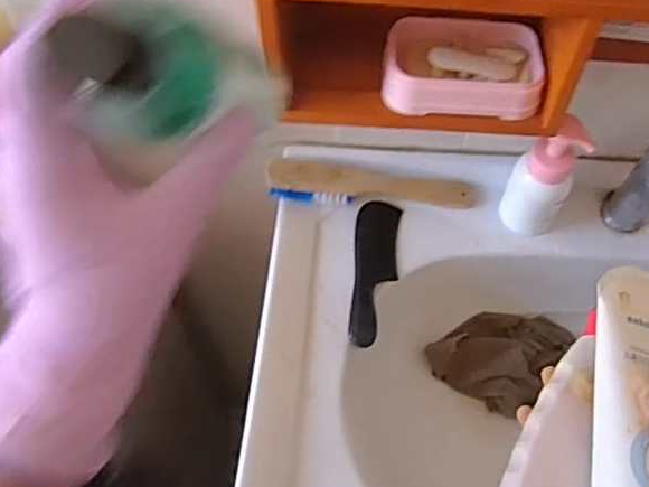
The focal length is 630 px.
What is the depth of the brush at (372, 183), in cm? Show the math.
Edge pixels: (266, 175), (477, 191)
True span across the line of sight ~ 24.0 cm
Apparent span = sqrt((477 - 266)**2 + (191 - 175)**2) = 212 px
Distance from the camera = focal length * true span / apparent span = 630 * 24.0 / 212 = 71.3 cm
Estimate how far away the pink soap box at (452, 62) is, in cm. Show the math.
Edge pixels: (382, 64), (545, 72)
True span across the line of sight ~ 14.4 cm
Apparent span = sqrt((545 - 382)**2 + (72 - 64)**2) = 163 px
Distance from the camera = focal length * true span / apparent span = 630 * 14.4 / 163 = 55.7 cm
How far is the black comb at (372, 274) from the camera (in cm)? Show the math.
Edge pixels: (379, 200), (368, 348)
True span across the line of sight ~ 15.8 cm
Apparent span = sqrt((379 - 368)**2 + (348 - 200)**2) = 148 px
Distance from the camera = focal length * true span / apparent span = 630 * 15.8 / 148 = 67.3 cm
